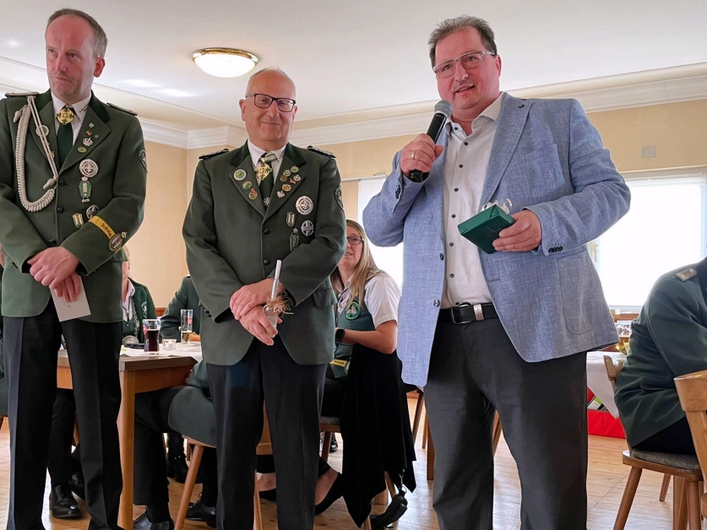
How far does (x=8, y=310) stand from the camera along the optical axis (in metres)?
1.83

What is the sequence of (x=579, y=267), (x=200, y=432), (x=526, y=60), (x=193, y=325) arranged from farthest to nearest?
1. (x=526, y=60)
2. (x=193, y=325)
3. (x=200, y=432)
4. (x=579, y=267)

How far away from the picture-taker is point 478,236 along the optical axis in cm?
147

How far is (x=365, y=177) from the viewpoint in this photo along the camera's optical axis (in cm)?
760

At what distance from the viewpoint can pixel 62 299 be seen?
70.7 inches

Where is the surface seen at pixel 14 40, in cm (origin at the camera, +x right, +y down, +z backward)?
(-224, -149, -490)

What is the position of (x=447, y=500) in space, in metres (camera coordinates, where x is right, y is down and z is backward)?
(0.20, 0.51, -1.67)

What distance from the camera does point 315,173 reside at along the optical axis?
7.12ft

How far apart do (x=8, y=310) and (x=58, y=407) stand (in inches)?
44.2

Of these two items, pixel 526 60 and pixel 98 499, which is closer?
pixel 98 499

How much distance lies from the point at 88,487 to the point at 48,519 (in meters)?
1.32

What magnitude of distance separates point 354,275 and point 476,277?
178 cm

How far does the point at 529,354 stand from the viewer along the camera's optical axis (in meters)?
1.54

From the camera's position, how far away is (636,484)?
2506mm

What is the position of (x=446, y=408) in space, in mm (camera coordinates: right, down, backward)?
(200, 310, -1654)

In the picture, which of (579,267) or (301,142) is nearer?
(579,267)

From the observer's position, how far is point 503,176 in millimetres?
1627

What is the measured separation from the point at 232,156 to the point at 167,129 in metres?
5.77

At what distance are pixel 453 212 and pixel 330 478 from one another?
1.75m

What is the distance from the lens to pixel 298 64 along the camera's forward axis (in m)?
5.51

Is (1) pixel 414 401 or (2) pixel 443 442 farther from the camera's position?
(1) pixel 414 401

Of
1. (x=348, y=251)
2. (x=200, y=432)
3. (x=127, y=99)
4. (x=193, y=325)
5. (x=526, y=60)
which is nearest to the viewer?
(x=200, y=432)

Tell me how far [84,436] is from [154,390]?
0.91 metres
